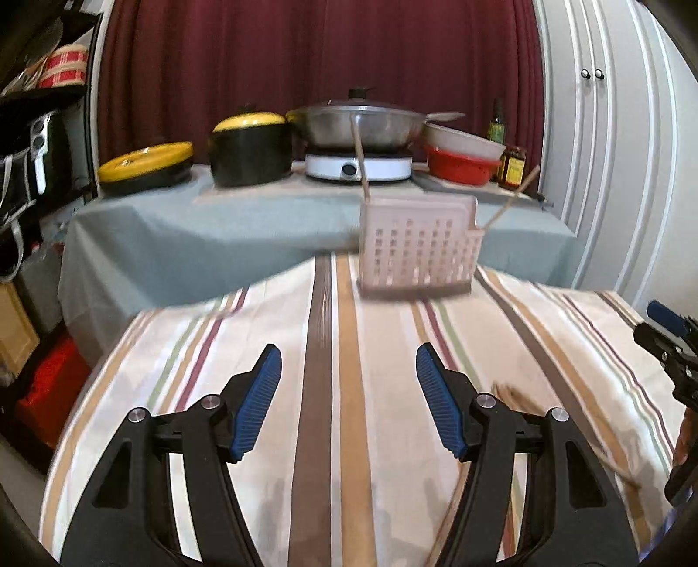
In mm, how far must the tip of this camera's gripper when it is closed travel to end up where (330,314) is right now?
231

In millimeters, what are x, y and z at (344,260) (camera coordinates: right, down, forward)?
(-10, -39, 490)

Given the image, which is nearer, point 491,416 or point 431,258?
point 491,416

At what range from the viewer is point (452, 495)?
15.5cm

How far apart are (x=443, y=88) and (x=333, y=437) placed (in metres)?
1.09

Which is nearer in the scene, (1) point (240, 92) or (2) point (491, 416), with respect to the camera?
(2) point (491, 416)

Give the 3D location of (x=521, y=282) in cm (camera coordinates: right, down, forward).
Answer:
(34.1, 0.2, 45.6)

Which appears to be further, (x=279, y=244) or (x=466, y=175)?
(x=466, y=175)

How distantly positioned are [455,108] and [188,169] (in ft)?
3.11

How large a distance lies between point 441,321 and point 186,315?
0.37 meters

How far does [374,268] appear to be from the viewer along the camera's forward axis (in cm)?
36.6

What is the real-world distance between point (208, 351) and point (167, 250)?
304mm

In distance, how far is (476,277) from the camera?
1.517ft

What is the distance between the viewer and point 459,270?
386mm

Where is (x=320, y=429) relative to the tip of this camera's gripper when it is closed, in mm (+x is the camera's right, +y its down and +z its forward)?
(-26, 100, 87)

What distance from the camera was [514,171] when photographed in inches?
22.52

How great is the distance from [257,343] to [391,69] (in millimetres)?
965

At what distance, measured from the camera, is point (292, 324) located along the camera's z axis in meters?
0.34

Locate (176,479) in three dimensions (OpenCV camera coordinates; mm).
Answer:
(-149, 170, 147)

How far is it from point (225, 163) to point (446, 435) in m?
0.62

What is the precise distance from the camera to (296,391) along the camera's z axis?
0.25 m

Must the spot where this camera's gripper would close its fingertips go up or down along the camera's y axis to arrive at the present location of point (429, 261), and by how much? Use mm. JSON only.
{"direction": "up", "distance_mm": 64}

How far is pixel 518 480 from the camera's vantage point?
0.15 meters

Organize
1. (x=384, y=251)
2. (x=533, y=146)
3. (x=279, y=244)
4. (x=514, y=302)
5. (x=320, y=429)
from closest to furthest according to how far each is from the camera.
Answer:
(x=320, y=429)
(x=384, y=251)
(x=514, y=302)
(x=279, y=244)
(x=533, y=146)

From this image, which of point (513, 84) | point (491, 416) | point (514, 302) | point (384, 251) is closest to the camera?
point (491, 416)

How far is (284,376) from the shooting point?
0.886 feet

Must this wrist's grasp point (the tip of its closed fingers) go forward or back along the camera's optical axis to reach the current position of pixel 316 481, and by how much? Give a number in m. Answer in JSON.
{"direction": "forward", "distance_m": 0.041}
